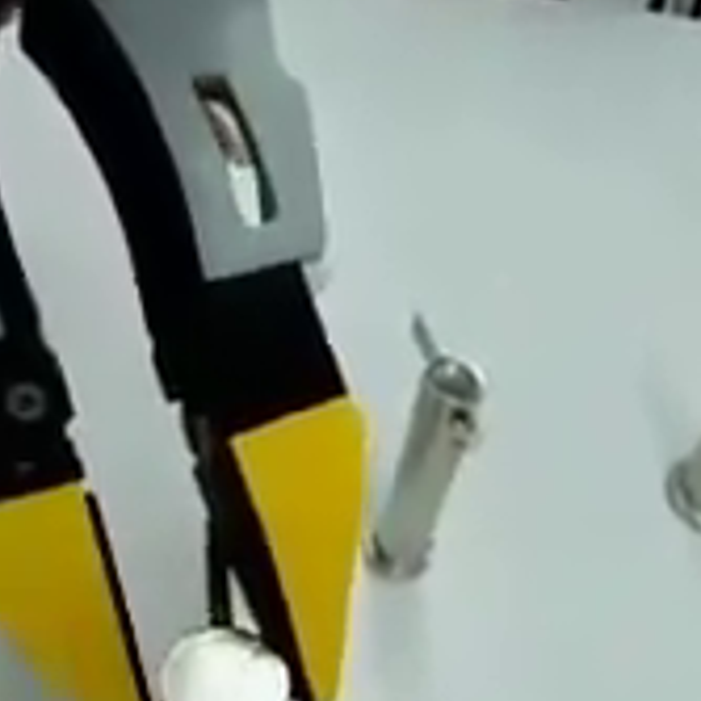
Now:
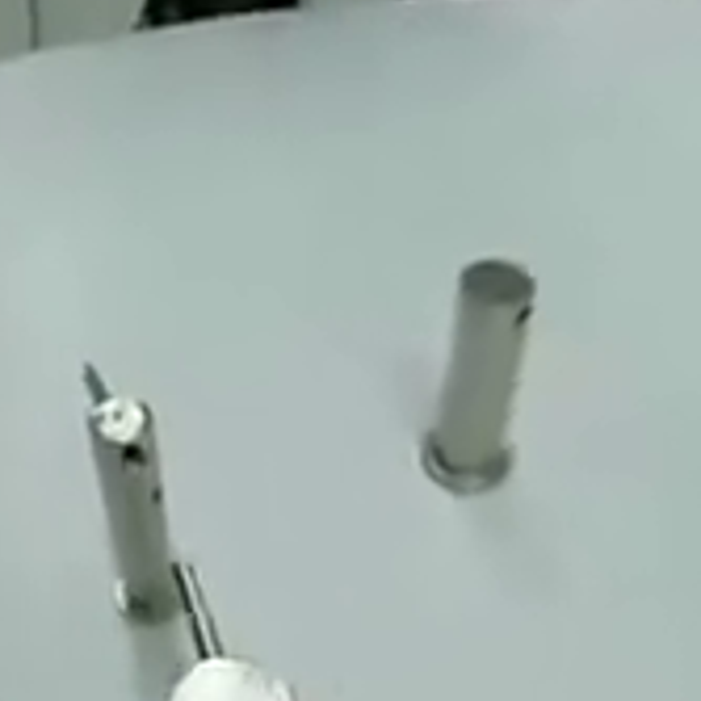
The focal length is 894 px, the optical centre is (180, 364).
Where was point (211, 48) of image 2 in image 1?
[500, 20]
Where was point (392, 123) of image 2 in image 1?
[670, 145]
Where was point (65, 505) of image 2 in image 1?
hidden
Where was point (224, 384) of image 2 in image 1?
[493, 362]
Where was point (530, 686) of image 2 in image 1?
out of view
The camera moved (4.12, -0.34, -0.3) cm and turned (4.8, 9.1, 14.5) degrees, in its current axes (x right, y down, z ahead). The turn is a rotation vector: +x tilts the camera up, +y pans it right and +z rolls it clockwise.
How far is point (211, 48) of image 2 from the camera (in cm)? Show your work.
Same point in image 1: (500, 20)
Lens distortion: too large to triangulate
Depth by eye: about 53.0 cm
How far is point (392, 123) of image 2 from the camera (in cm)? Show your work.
Same point in image 1: (670, 145)
Lens distortion: too large to triangulate
Depth by eye: about 43.2 cm
